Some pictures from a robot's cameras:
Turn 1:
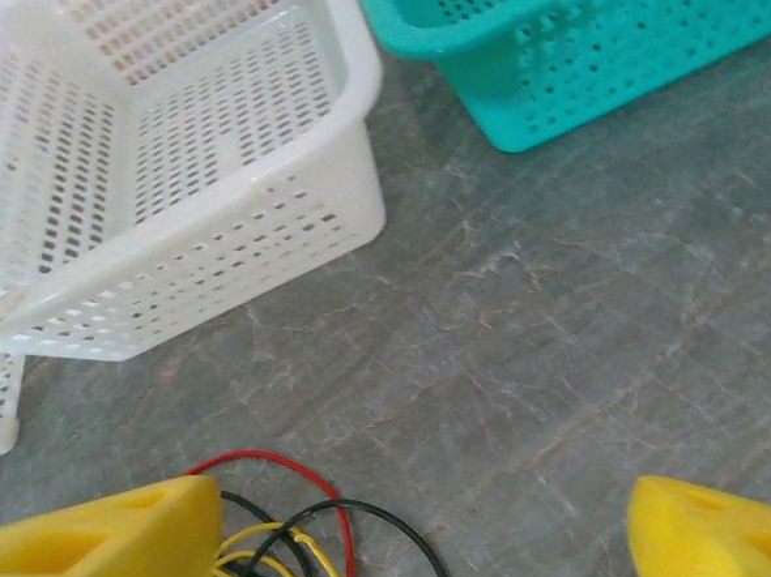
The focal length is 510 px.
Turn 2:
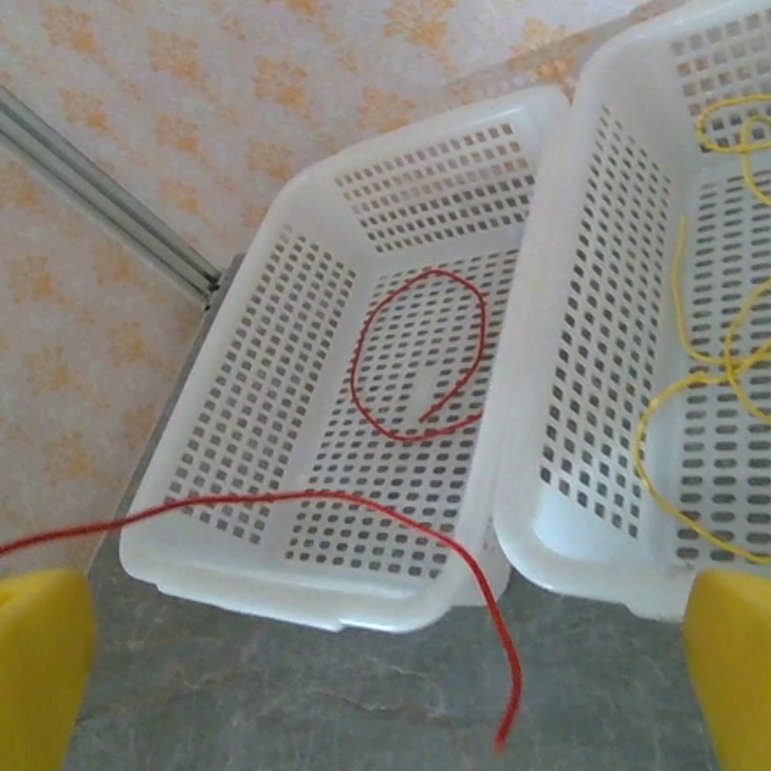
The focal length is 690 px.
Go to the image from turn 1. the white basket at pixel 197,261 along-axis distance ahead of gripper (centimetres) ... 15.3
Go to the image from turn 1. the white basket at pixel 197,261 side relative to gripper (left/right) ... left
